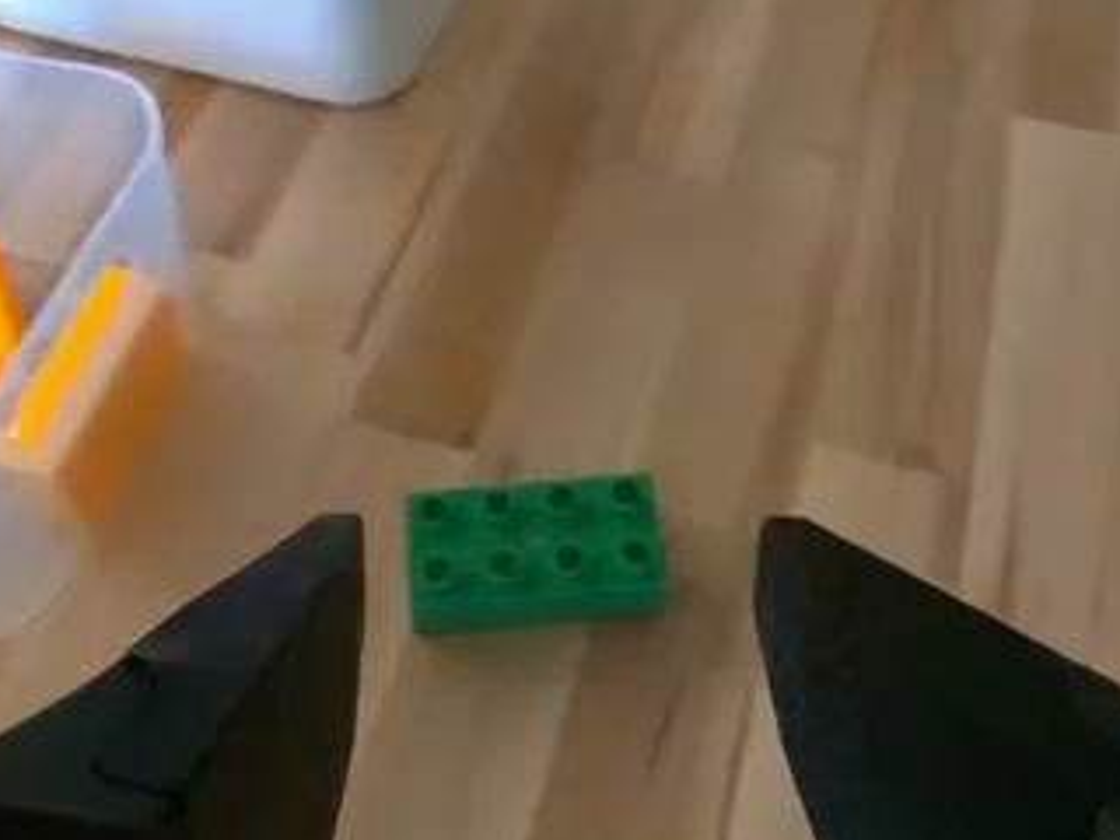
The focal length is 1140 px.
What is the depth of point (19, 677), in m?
0.29
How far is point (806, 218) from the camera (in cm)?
36.0
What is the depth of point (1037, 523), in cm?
30.0
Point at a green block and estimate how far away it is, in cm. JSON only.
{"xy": [540, 551], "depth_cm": 28.2}
